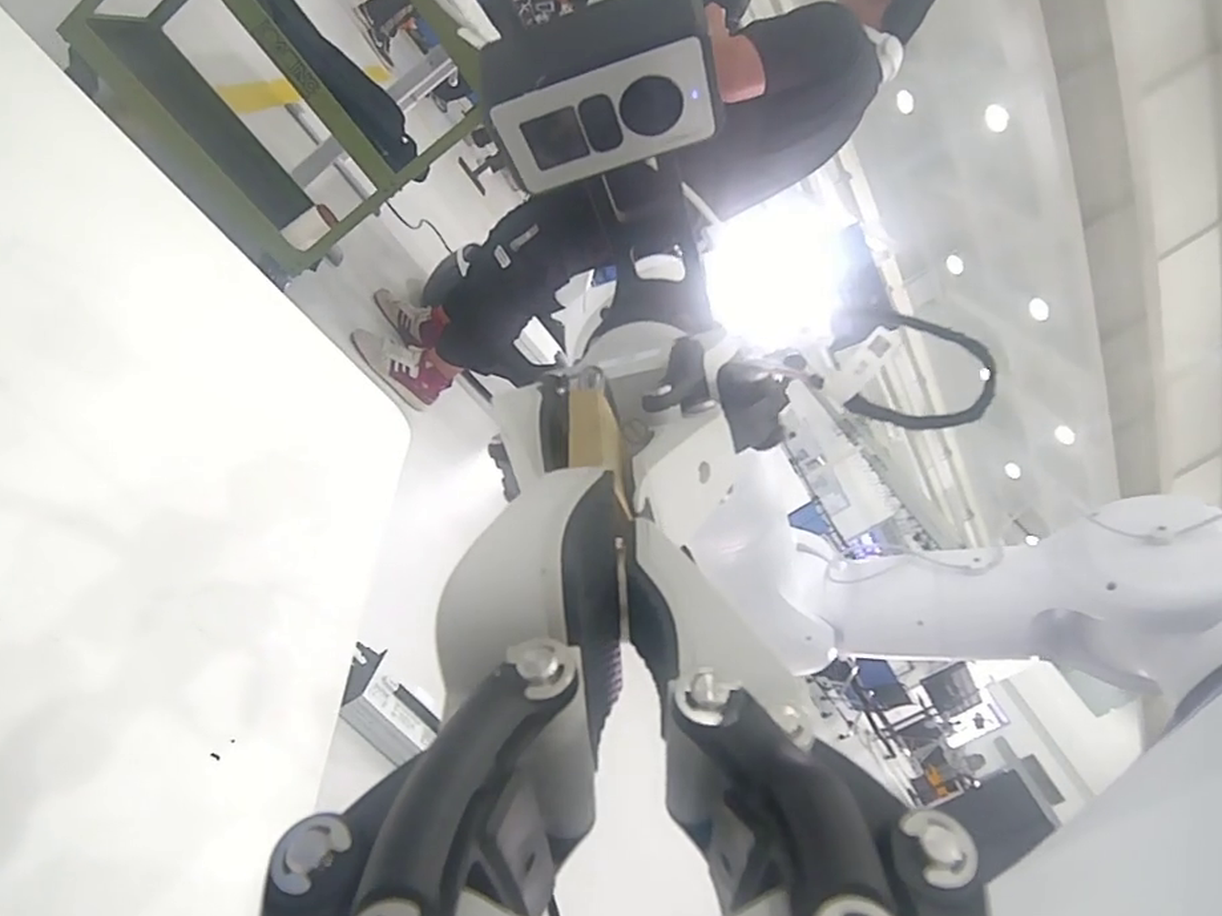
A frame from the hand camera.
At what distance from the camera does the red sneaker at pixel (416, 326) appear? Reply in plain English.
In camera coordinates, the red sneaker at pixel (416, 326) has a depth of 209.9 centimetres.
